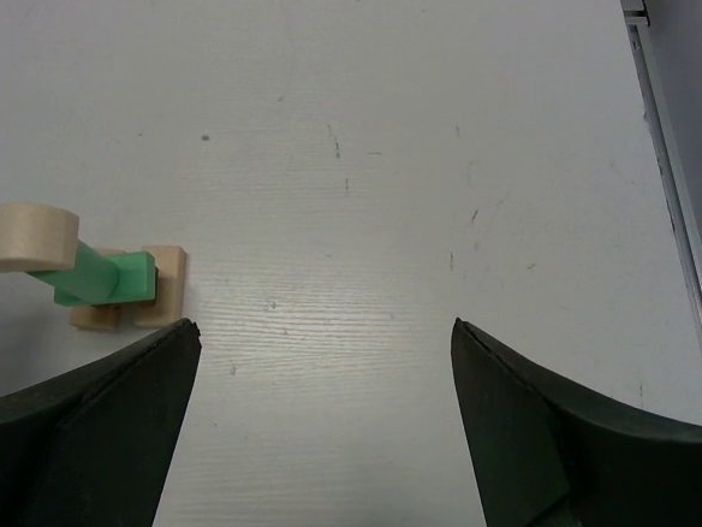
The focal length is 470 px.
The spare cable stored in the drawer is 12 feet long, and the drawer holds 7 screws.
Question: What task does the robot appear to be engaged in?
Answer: Stacking blocks

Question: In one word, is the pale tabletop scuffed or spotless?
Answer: Scuffed

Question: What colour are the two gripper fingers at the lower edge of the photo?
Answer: Black

Question: Give the depth of the point at <77, 27> relative to the camera. A rough figure will do.
Answer: 17 inches

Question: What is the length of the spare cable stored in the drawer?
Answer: The spare cable is 12 feet long.

Question: What's the depth to the point at <257, 54>? A rough figure will do.
Answer: 17 inches

Question: quick q: the point at <165, 138> farther from cam than the point at <138, 324>?
Answer: Yes

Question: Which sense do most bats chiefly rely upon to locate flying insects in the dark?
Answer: Most bats rely chiefly on hearing, using the echoes of their own calls.

Question: Determine whether the point at <18, 114> or the tower at <91, 279> is closer to the camera.
Answer: The tower at <91, 279>

